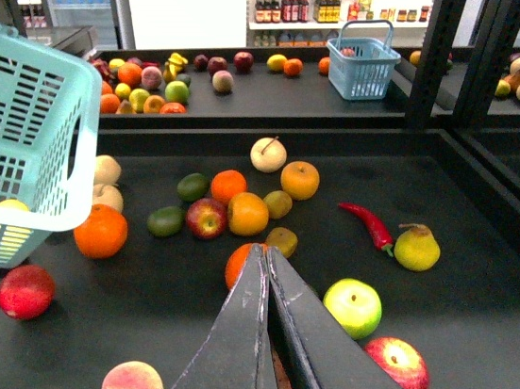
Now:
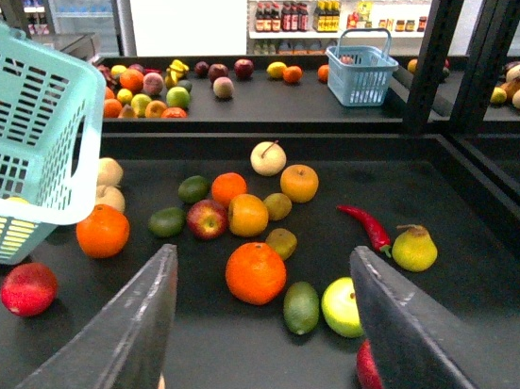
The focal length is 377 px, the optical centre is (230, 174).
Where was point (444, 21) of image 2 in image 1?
[449, 13]
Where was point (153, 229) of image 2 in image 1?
[152, 228]
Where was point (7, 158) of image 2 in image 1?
[3, 158]
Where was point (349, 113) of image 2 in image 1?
[351, 107]
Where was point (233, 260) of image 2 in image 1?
[233, 260]
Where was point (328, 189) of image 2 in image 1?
[330, 186]
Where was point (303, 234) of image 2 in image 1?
[304, 232]
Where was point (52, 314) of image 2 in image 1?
[50, 316]
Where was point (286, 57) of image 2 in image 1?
[286, 50]
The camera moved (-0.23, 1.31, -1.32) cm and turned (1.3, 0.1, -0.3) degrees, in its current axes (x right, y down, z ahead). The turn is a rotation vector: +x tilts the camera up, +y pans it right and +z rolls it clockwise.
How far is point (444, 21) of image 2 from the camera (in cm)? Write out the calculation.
Match in image 1: (449, 13)
Lens distortion: small
Without the rotation = (449, 13) rotated by (-1.3, -0.1, 0.3) degrees = (447, 24)
Shift in x = 447 - 444 = 3 px, too small to triangulate
Estimated depth ≈ 89.2 cm
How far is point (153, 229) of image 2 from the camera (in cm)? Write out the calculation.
Match in image 1: (152, 228)
Lens distortion: small
Without the rotation = (152, 228) rotated by (-1.3, -0.1, 0.3) degrees = (151, 236)
Shift in y = 236 - 229 = 7 px, too small to triangulate
Estimated depth ≈ 75.2 cm
